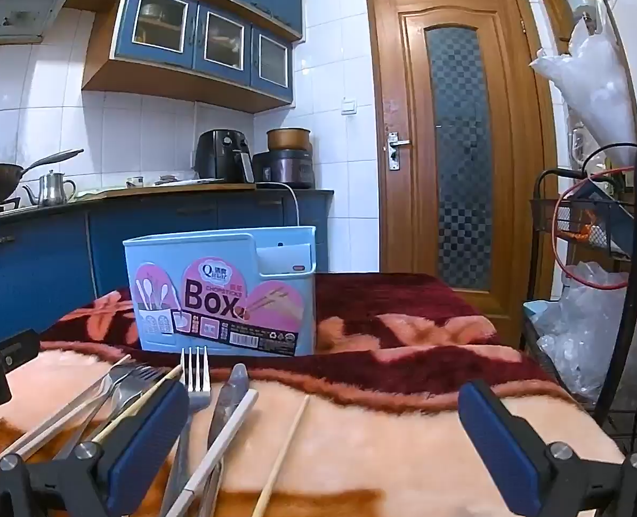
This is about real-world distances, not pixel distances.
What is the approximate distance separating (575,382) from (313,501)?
0.34m

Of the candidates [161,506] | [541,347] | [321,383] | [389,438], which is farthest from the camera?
[541,347]

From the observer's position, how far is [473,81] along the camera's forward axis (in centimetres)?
122.8

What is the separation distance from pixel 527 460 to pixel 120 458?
100 mm

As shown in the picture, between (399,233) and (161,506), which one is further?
(399,233)

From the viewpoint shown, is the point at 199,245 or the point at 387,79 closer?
the point at 199,245

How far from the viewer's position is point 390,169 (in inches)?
57.27

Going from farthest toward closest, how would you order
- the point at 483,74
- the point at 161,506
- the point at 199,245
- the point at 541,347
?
the point at 483,74, the point at 541,347, the point at 199,245, the point at 161,506

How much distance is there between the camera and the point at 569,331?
327 mm

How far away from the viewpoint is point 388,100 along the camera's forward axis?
1.39 meters

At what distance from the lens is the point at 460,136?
1309 millimetres

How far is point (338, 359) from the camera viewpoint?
272 mm

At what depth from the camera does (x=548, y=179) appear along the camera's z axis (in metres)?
1.16

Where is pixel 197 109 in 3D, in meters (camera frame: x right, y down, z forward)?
(-0.631, -0.795, 1.515)

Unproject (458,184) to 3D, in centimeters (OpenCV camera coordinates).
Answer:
(62.4, -34.3, 135.3)

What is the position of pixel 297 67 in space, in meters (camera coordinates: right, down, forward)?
(-0.123, -1.129, 1.689)

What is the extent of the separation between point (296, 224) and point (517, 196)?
102.1 centimetres

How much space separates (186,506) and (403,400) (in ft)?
0.51

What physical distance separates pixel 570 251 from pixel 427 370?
122.0 centimetres

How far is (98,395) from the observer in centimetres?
19.9

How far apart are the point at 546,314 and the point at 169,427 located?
536 mm

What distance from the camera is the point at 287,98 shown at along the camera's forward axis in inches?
66.14

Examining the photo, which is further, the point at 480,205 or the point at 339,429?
the point at 480,205
